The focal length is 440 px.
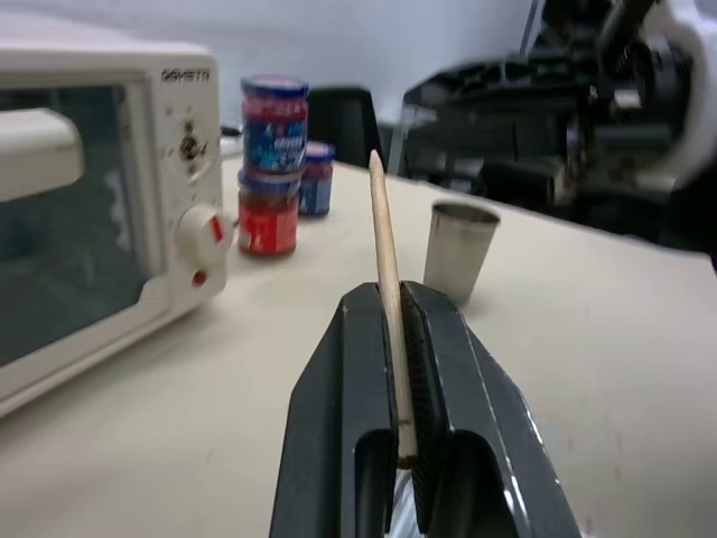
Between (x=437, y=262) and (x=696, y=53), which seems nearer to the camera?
(x=696, y=53)

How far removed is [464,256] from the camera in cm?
39.0

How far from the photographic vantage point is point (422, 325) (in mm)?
76

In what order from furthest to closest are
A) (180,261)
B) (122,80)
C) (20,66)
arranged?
1. (180,261)
2. (122,80)
3. (20,66)

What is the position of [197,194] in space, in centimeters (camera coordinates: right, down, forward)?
(-10.2, -4.9, 28.2)

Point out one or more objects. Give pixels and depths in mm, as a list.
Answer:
- cup [461, 251]: 387 mm
- wooden skewer [388, 279]: 97 mm

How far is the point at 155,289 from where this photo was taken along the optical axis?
27.7 cm

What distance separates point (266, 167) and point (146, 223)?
0.16 metres

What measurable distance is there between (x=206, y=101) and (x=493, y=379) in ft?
0.82

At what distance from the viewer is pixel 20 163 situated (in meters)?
0.16

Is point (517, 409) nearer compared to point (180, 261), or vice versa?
point (517, 409)

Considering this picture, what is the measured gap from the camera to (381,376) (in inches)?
2.57

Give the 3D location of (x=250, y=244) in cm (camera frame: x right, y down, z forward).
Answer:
(-10.5, -2.6, 43.6)

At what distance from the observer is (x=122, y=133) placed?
0.22 metres

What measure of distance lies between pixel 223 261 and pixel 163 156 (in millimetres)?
101

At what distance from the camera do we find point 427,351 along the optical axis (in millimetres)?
70

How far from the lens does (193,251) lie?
28.6 cm
